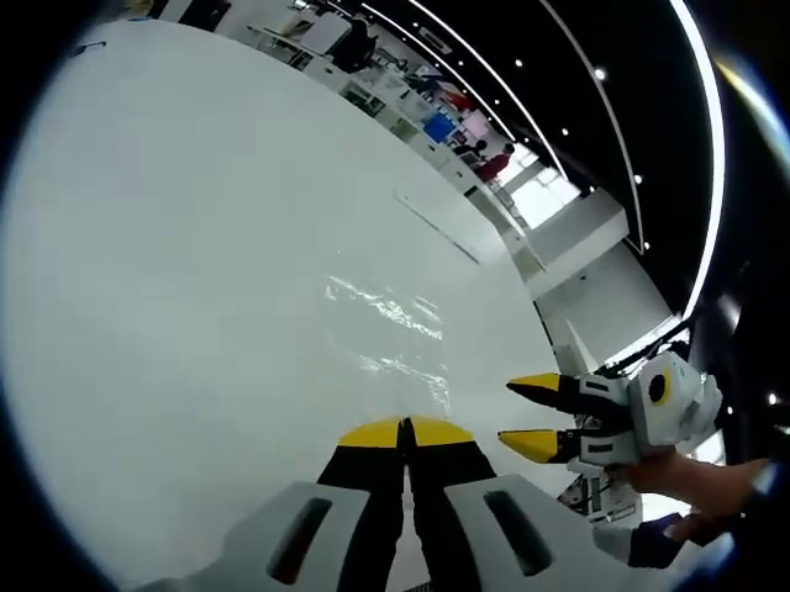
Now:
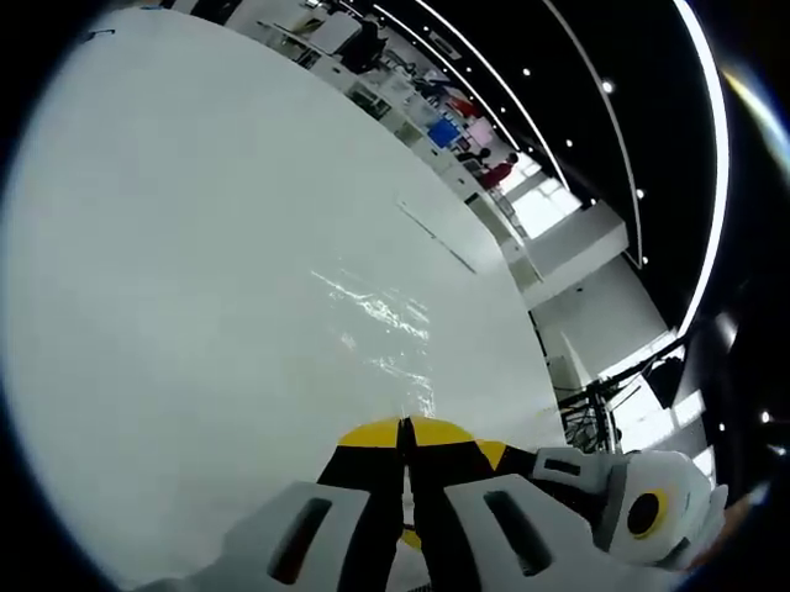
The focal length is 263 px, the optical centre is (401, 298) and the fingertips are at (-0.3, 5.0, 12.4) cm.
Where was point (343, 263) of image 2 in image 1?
[351, 263]
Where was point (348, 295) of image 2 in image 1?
[360, 295]
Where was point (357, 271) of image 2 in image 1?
[359, 270]
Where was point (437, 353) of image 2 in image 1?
[448, 349]
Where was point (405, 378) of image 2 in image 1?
[419, 377]
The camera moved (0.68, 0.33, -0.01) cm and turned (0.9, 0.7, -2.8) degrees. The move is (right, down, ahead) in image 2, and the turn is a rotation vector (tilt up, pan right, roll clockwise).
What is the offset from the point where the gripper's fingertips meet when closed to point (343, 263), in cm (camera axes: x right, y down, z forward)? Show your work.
In image 1: (351, 263)
Lens distortion: small
With the camera's turn undone = (351, 263) rotated by (-0.9, -0.7, 2.8) degrees = (349, 265)
Shift in x = 349 - 343 = 6 px, too small to triangulate
Estimated depth ≈ 29.7 cm
Right of the camera = (x - centre x) · depth / focal length = (343 - 401) · 29.7 / 263 = -6.5 cm
Down from the camera = (y - centre y) · depth / focal length = (263 - 298) · 29.7 / 263 = -4.0 cm
From the fingertips = (right, down, depth) - fingertips = (-6.5, -4.0, 29.7) - (-0.3, 5.0, 12.4) = (-6.2, -9.0, 17.3) cm
Between the fingers? no
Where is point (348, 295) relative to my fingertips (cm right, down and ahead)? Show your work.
In image 1: (360, 295)
Lens distortion: small
With the camera's turn undone = (360, 295) rotated by (-0.9, -0.7, 2.8) degrees = (357, 297)
Shift in x = 357 - 348 = 9 px, too small to triangulate
Estimated depth ≈ 27.5 cm
Right of the camera = (x - centre x) · depth / focal length = (348 - 401) · 27.5 / 263 = -5.5 cm
Down from the camera = (y - centre y) · depth / focal length = (295 - 298) · 27.5 / 263 = -0.3 cm
From the fingertips = (right, down, depth) - fingertips = (-5.5, -0.3, 27.5) - (-0.3, 5.0, 12.4) = (-5.2, -5.3, 15.1) cm
Between the fingers? no
